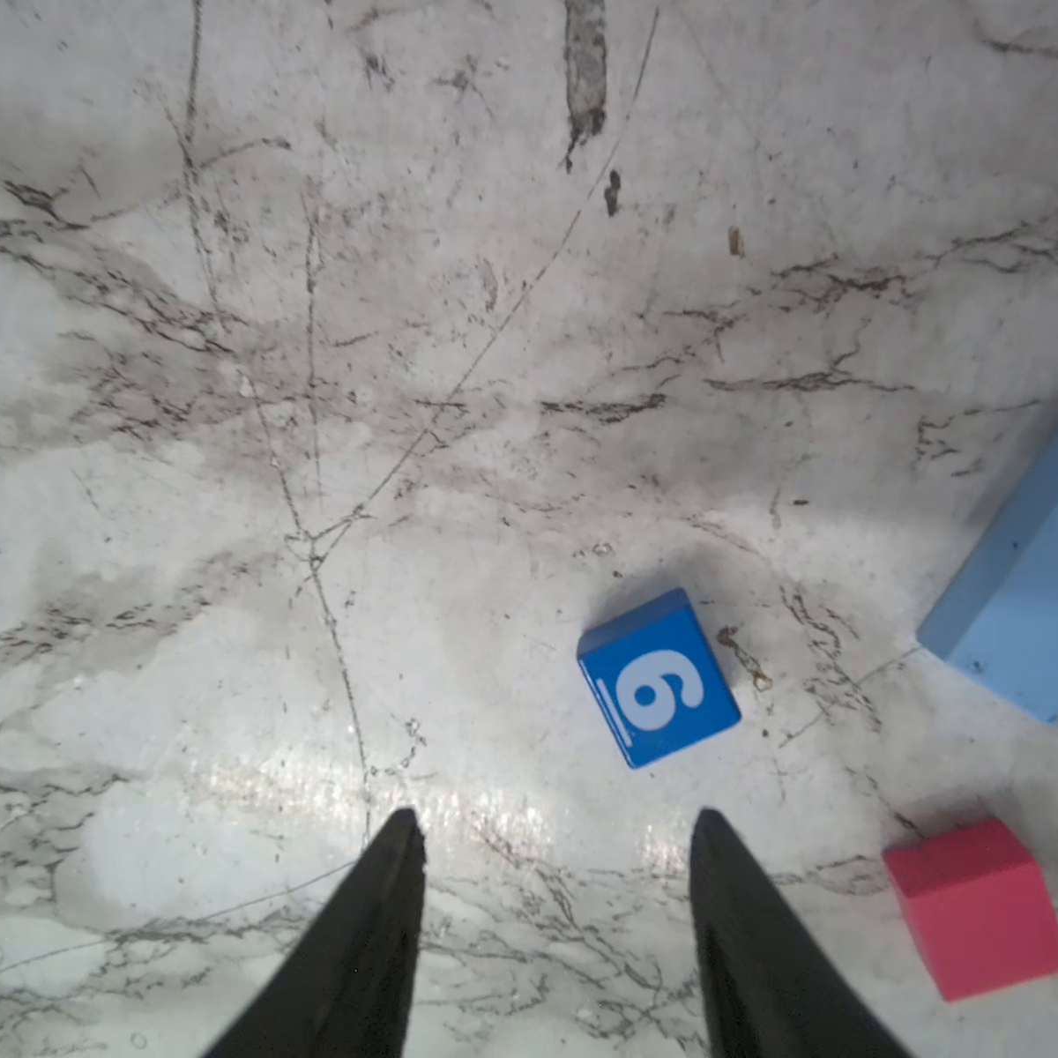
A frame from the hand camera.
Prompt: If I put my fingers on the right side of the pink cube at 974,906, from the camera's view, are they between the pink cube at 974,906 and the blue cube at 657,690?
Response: no

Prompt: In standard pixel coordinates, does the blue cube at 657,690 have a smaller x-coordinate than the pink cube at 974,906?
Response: yes

